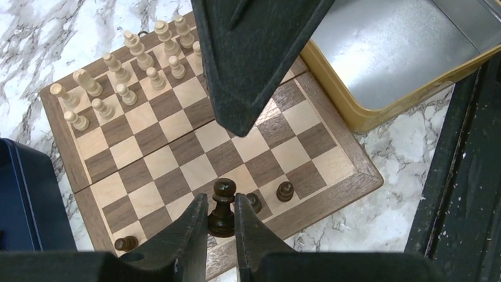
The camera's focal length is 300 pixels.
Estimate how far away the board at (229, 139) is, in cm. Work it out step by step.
Real span ≈ 31.0 cm
Endpoints: (62, 157), (346, 128)
Span in the image = √((346 − 62)² + (157 − 128)²) = 285 px
Depth = focal length × real span ÷ span in the image = 300 × 31.0 ÷ 285 = 32.6 cm
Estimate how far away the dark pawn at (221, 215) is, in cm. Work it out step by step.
Real span ≈ 2.8 cm
Endpoints: (220, 237), (223, 178)
Span in the image = √((223 − 220)² + (237 − 178)²) = 59 px
Depth = focal length × real span ÷ span in the image = 300 × 2.8 ÷ 59 = 14.2 cm
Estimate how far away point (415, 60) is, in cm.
34.0
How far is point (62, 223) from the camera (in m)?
0.325
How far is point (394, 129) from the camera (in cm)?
32.8
